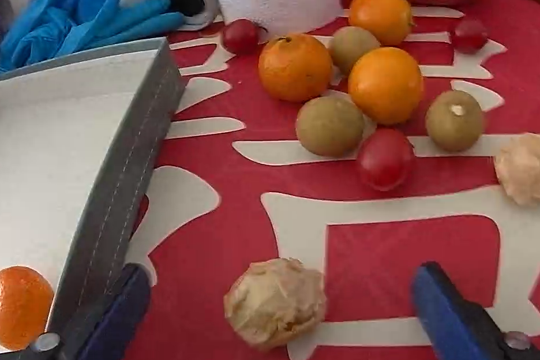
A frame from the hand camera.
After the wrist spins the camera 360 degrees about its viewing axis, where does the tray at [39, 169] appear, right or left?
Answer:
left
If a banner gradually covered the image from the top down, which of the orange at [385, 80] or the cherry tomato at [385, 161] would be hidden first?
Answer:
the orange
